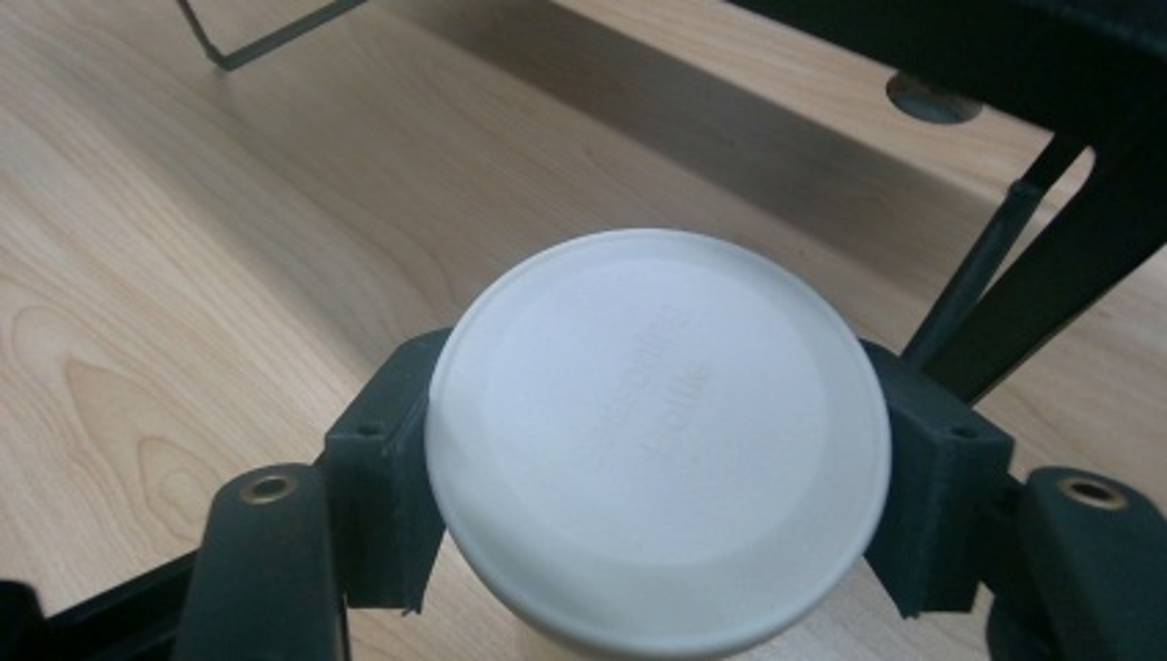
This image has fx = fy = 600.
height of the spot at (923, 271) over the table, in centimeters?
0.0
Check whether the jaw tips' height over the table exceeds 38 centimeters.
No
